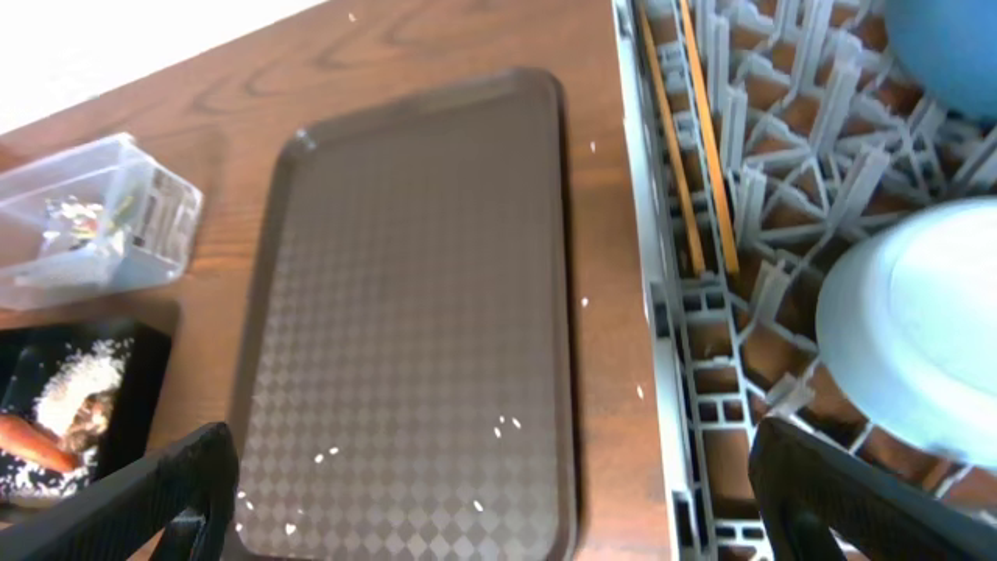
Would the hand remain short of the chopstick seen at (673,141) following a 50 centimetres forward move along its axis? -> No.
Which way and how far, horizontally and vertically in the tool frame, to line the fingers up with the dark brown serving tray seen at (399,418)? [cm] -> Left by 7.3 centimetres, then down by 18.4 centimetres.
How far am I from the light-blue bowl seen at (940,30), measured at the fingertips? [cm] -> 31.5 centimetres.
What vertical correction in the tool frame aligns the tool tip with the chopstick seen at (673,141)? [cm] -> Up by 1.1 centimetres.
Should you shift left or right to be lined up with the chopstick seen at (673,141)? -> Right.
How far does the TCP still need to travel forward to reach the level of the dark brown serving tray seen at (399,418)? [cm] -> 23.1 centimetres.
